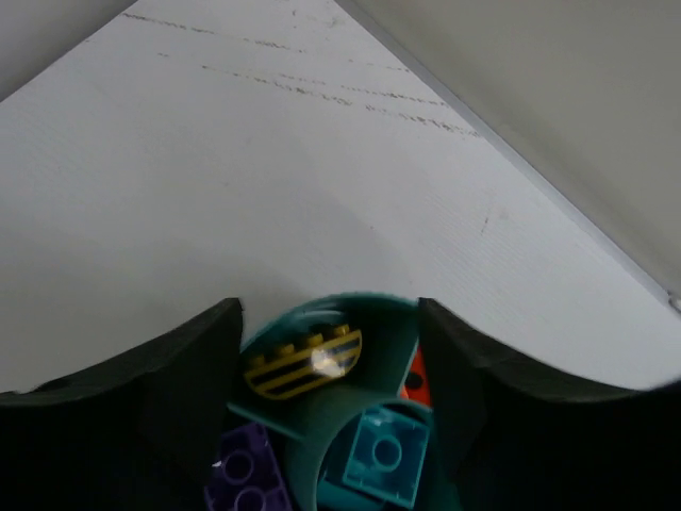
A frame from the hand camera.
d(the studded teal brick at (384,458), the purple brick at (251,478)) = 6.0 centimetres
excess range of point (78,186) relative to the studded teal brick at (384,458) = 7.3 centimetres
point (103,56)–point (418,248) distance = 24.4 centimetres
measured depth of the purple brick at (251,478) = 18.0 centimetres
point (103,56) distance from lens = 26.0 centimetres
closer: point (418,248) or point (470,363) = Point (470,363)
